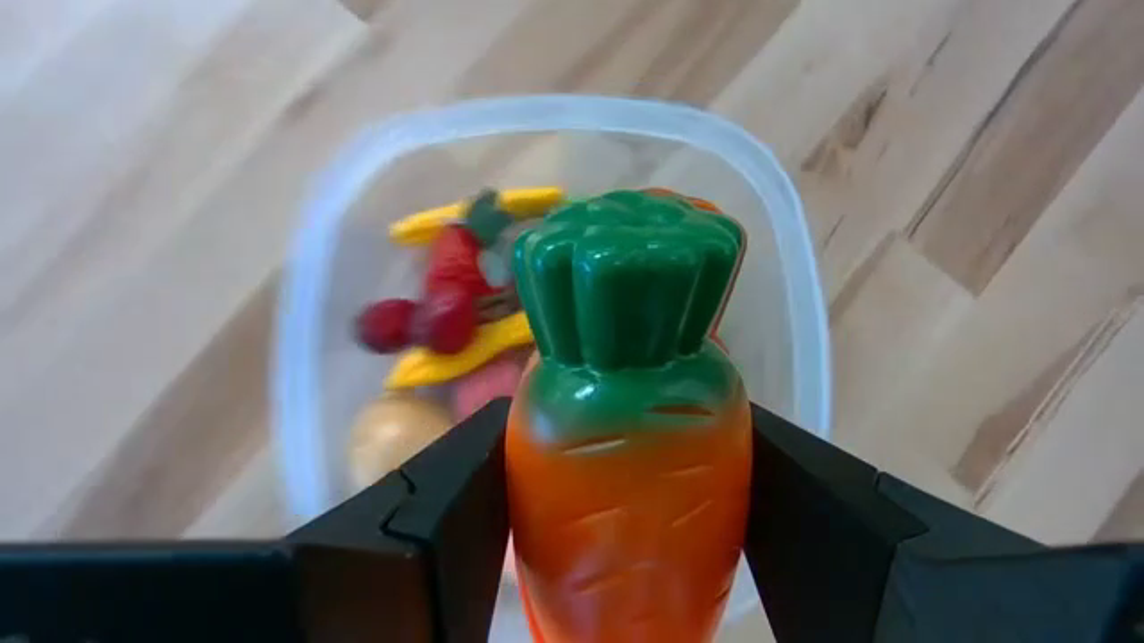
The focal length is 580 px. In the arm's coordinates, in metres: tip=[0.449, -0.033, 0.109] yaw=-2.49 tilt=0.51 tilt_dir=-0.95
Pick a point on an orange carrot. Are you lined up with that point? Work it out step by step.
Orange carrot: pixel (624, 454)
Going straight down, the gripper lands at: (630, 427)
Offset right in the picture ≈ -0.005 m
Offset up in the picture ≈ -0.003 m
Picture right, in the arm's axes = (cos(yaw), sin(yaw)) = (cos(-2.49), sin(-2.49)) = (-0.795, -0.606)
Picture up, in the arm's axes = (-sin(yaw), cos(yaw)) = (0.606, -0.795)
Move = offset right · picture right + offset up · picture up = -0.005 · (-0.795, -0.606) + (-0.003) · (0.606, -0.795) = (0.002, 0.005) m
New position = tip + move = (0.449, -0.033) + (0.002, 0.005) = (0.451, -0.028) m
Distance to move = √(0.002² + 0.005²) = 0.005 m
Lined up (within 0.02 m)? 0.005 < 0.02, so yes
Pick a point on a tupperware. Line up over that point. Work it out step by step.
Tupperware: pixel (785, 306)
Going straight down, the gripper lands at: (630, 427)
Offset right in the picture ≈ 0.072 m
Offset up in the picture ≈ 0.045 m
Picture right, in the arm's axes = (cos(yaw), sin(yaw)) = (cos(-2.49), sin(-2.49)) = (-0.795, -0.606)
Picture up, in the arm's axes = (-sin(yaw), cos(yaw)) = (0.606, -0.795)
Move = offset right · picture right + offset up · picture up = 0.072 · (-0.795, -0.606) + 0.045 · (0.606, -0.795) = (-0.030, -0.079) m
New position = tip + move = (0.449, -0.033) + (-0.030, -0.079) = (0.419, -0.112) m
Distance to move = √((-0.030)² + (-0.079)²) = 0.085 m
Lined up before the move (within 0.02 m)? 0.085 ≥ 0.02, so no
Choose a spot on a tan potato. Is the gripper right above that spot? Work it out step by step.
Tan potato: pixel (386, 434)
Going straight down, the gripper lands at: (630, 427)
Offset right in the picture ≈ -0.070 m
Offset up in the picture ≈ -0.003 m
Picture right, in the arm's axes = (cos(yaw), sin(yaw)) = (cos(-2.49), sin(-2.49)) = (-0.795, -0.606)
Picture up, in the arm's axes = (-sin(yaw), cos(yaw)) = (0.606, -0.795)
Move = offset right · picture right + offset up · picture up = -0.070 · (-0.795, -0.606) + (-0.003) · (0.606, -0.795) = (0.054, 0.045) m
New position = tip + move = (0.449, -0.033) + (0.054, 0.045) = (0.503, 0.012) m
Distance to move = √(0.054² + 0.045²) = 0.070 m
Lined up (within 0.02 m)? 0.070 ≥ 0.02, so no
